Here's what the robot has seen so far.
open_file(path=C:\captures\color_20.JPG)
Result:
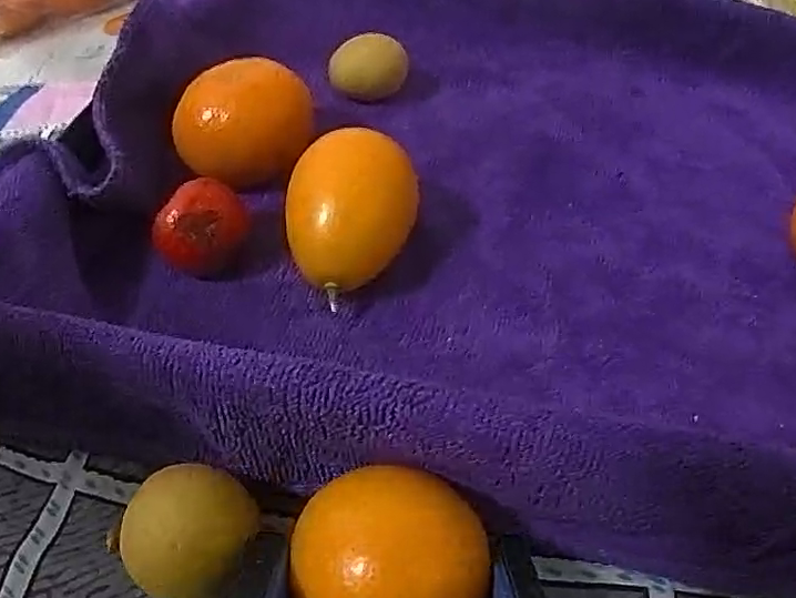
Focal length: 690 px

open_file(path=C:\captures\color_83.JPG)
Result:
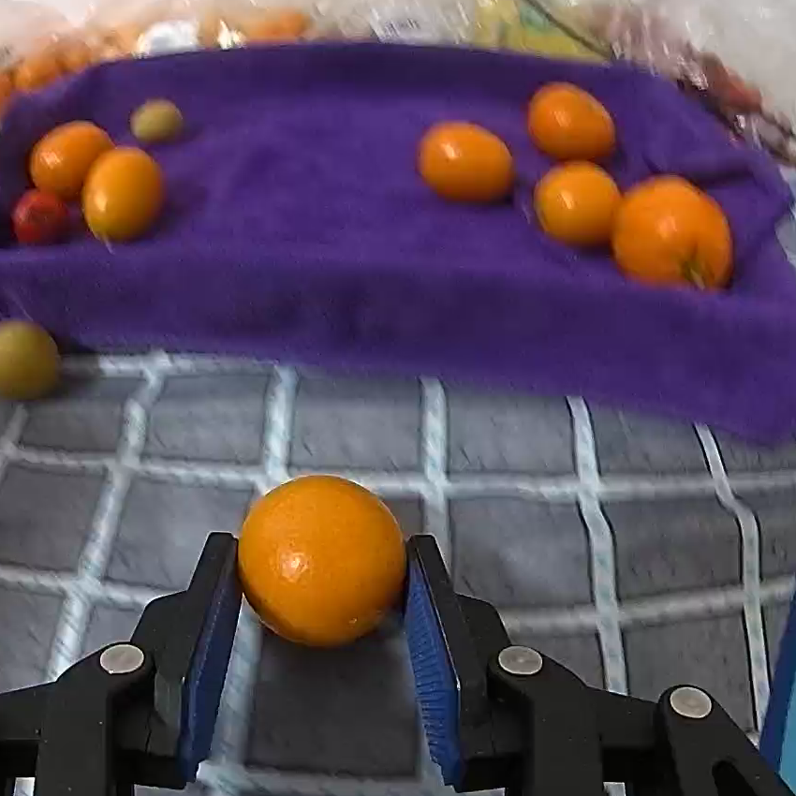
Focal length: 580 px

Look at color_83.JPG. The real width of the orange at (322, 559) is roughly 3 cm.
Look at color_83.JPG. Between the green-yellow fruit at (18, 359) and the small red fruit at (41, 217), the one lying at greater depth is the small red fruit.
